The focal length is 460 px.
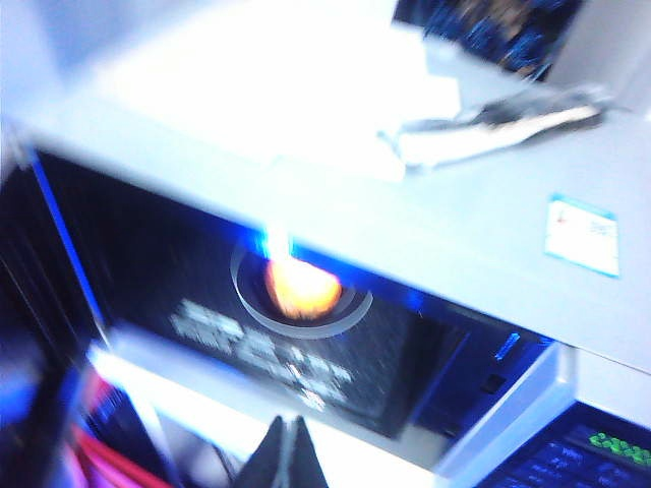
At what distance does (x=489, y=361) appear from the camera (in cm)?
28.7

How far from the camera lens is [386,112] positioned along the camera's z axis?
35.9 centimetres

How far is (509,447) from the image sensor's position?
292 millimetres

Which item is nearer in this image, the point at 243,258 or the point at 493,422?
the point at 493,422

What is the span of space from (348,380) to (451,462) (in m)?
0.115

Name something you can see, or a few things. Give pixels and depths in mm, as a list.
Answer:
- orange (300, 288): 436 mm

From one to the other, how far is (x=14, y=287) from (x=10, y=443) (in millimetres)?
151

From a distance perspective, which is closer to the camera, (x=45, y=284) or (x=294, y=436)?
(x=294, y=436)

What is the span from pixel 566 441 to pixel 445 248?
0.410 ft

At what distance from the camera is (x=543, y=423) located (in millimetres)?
256

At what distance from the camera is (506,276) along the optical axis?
0.268 meters

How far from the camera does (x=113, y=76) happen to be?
13.11 inches

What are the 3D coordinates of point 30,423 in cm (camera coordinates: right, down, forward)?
(-25.7, 15.5, 39.5)

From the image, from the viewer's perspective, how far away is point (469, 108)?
375 mm

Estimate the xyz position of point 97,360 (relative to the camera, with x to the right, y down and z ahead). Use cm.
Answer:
(-22.8, 11.5, 45.2)

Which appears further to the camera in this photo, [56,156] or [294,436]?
[56,156]

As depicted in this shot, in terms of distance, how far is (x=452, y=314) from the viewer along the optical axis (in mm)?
266

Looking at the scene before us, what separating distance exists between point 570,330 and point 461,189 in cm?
11.2
